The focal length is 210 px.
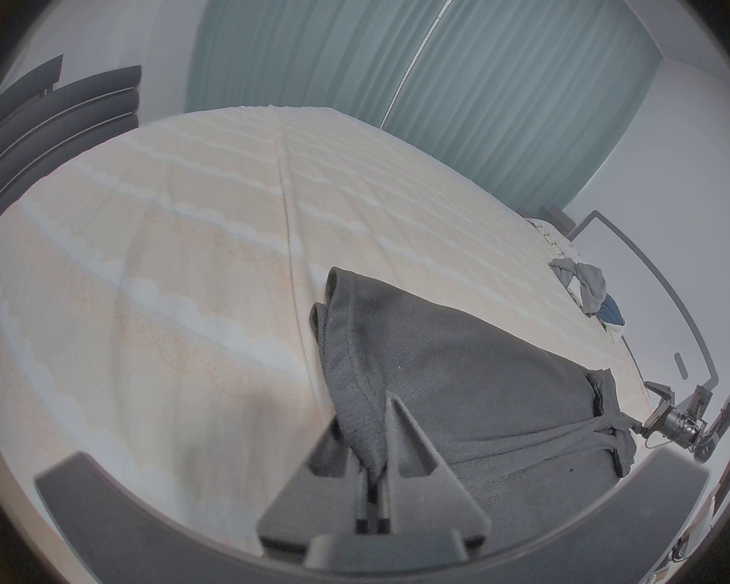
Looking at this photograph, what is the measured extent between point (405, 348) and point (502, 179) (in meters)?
1.815

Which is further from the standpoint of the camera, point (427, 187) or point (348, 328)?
point (427, 187)

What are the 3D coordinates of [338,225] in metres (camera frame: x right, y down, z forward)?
(-0.025, -0.062, 0.190)

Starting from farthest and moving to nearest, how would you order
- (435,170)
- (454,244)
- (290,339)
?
(435,170)
(454,244)
(290,339)

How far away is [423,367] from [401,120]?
61.48 inches

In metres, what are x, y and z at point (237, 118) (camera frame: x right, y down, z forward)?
(-0.258, -0.347, 0.305)

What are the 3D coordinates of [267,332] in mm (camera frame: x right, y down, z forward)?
(-51, 21, 103)

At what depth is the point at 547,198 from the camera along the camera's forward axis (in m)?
1.352

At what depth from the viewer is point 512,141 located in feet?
3.554

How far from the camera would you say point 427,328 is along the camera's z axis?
0.425ft

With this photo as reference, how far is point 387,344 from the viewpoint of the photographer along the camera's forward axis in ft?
0.364

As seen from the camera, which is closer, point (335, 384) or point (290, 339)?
point (335, 384)

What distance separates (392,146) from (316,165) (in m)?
0.548

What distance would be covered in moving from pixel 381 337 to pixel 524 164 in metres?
1.885

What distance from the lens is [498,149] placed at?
115.3cm

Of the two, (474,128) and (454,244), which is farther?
(474,128)

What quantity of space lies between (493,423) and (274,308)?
0.503 ft

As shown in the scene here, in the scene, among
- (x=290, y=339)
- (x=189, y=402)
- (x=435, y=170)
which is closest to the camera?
(x=189, y=402)

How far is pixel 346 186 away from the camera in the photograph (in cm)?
25.5

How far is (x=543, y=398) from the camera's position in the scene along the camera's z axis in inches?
5.36

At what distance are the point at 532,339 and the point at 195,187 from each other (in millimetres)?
400

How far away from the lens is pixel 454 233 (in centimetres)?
31.1

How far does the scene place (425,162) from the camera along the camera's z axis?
0.724m
